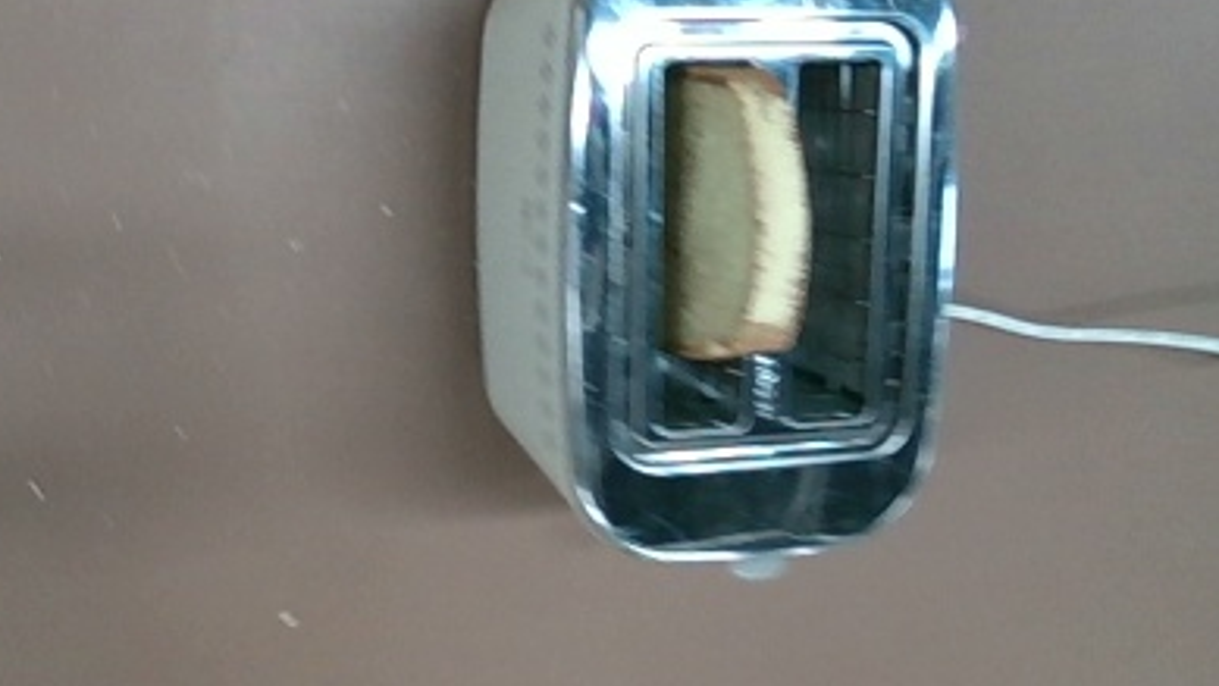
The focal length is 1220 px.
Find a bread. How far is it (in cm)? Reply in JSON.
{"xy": [737, 214], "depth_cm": 42.1}
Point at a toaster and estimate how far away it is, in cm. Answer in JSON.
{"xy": [534, 230], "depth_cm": 48.4}
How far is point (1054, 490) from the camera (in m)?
0.701
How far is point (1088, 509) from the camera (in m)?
0.708
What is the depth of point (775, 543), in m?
0.474
